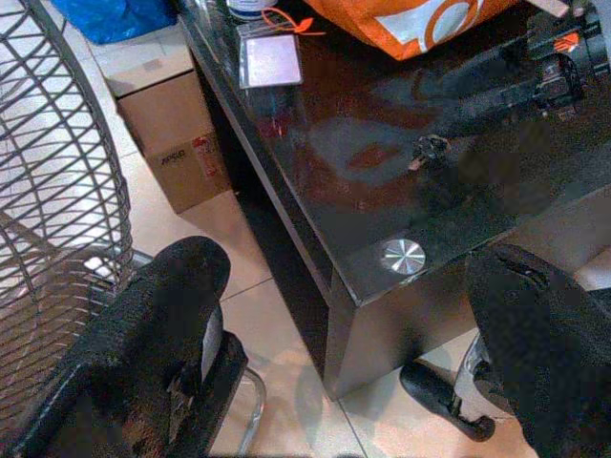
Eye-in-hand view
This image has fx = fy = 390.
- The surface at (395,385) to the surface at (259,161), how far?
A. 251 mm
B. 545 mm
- B
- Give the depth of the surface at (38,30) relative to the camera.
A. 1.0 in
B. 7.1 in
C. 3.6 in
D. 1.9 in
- B
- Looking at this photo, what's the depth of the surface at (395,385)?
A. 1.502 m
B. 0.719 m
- B
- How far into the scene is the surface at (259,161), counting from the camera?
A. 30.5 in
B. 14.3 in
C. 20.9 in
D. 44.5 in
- B
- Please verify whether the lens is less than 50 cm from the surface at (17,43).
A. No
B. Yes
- B
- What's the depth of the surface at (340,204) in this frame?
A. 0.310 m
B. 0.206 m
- A
